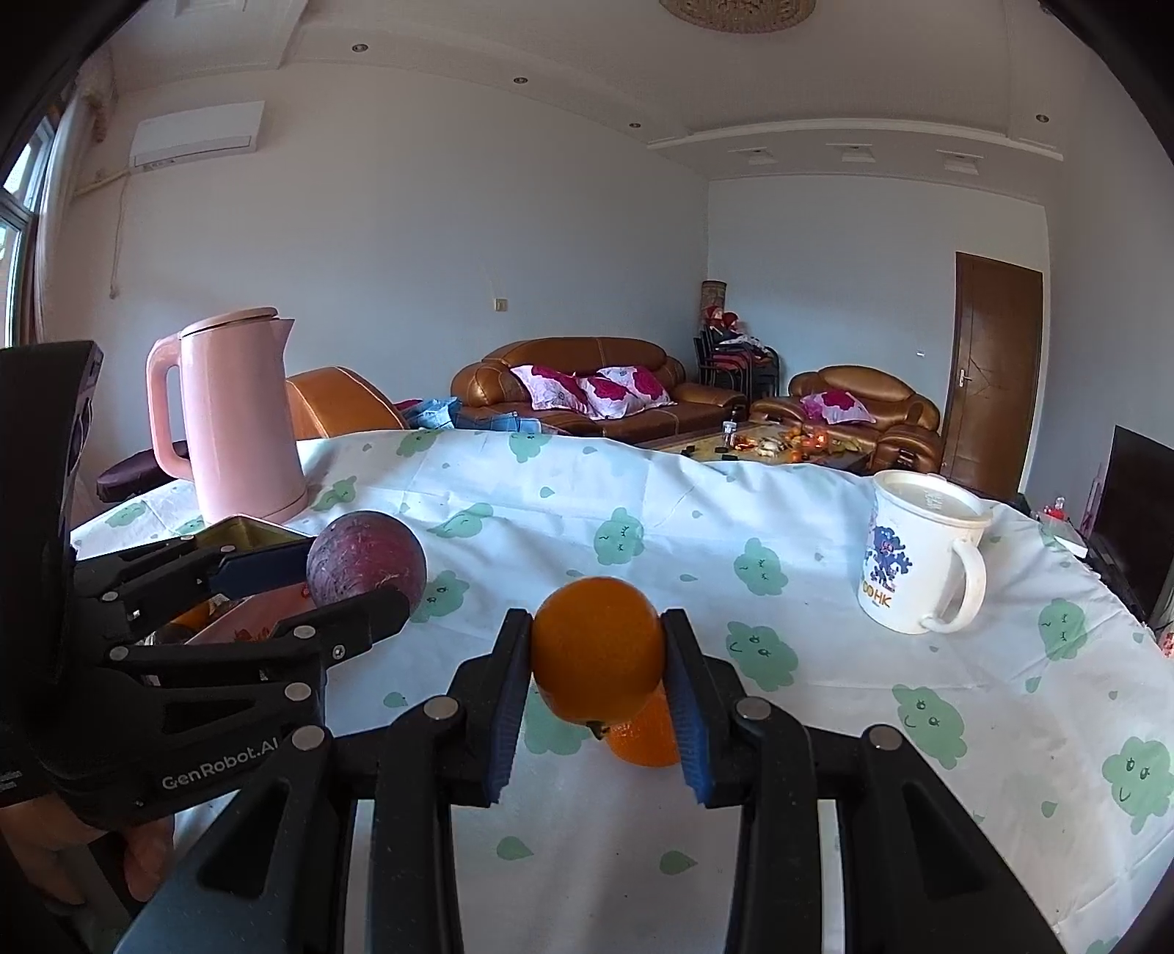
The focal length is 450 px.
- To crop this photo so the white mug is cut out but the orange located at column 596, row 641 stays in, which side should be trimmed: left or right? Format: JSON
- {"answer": "right"}
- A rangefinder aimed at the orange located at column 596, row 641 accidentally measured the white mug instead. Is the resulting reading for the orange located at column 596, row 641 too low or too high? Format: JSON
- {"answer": "too high"}
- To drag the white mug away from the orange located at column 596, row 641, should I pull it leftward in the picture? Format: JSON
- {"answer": "no"}
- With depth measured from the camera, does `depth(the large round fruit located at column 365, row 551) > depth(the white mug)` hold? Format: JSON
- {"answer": "no"}
